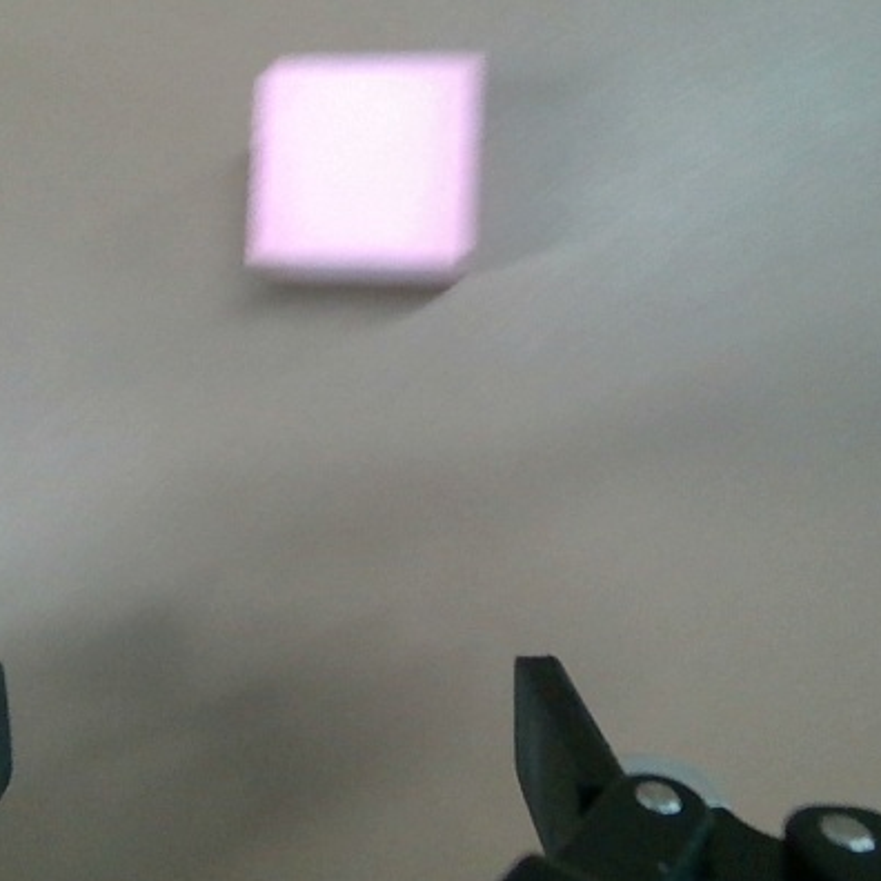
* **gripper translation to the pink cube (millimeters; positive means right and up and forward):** 24, 114, 105
